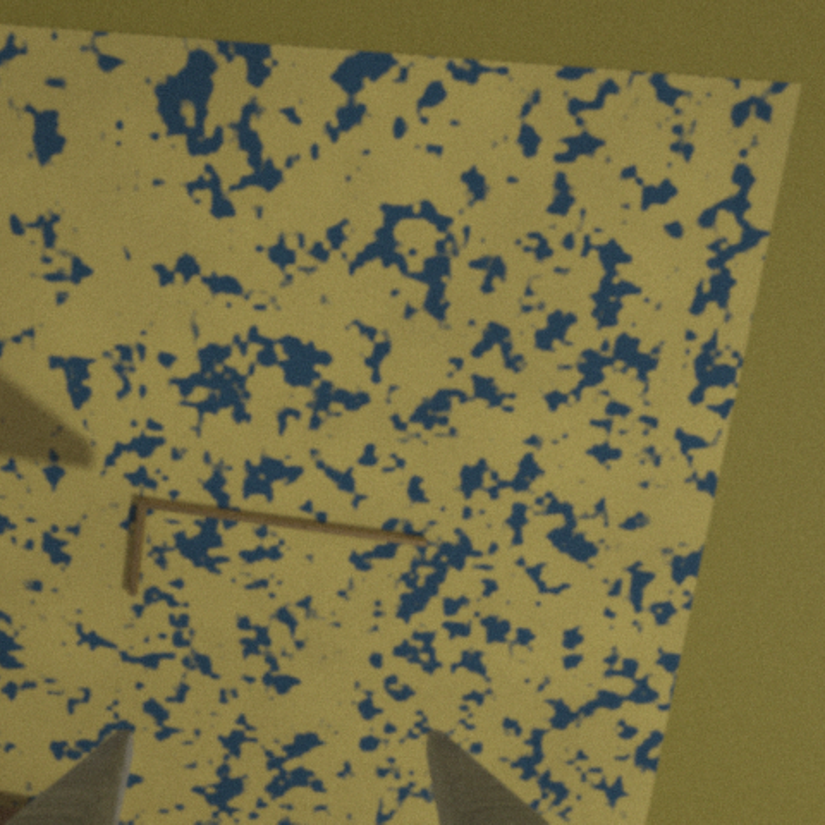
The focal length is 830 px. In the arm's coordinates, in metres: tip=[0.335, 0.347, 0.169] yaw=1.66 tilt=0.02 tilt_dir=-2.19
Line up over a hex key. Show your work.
Hex key: pixel (246, 518)
Spot straight below the gripper: (288, 558)
Offset right in the image ≈ -0.012 m
Offset up in the image ≈ 0.014 m
Image right, in the arm's axes = (cos(yaw), sin(yaw)) = (cos(1.66), sin(1.66)) = (-0.089, 0.996)
Image up, in the arm's axes = (-sin(yaw), cos(yaw)) = (-0.996, -0.089)
Move = offset right × image right + offset up × image up = -0.012 × (-0.089, 0.996) + 0.014 × (-0.996, -0.089) = (-0.013, -0.013) m
Target = tip + move = (0.335, 0.347) + (-0.013, -0.013) = (0.322, 0.334) m
Distance to move = √((-0.013)² + (-0.013)²) = 0.018 m
Lined up before moving (within 0.02 m)? 0.018 < 0.02, so yes
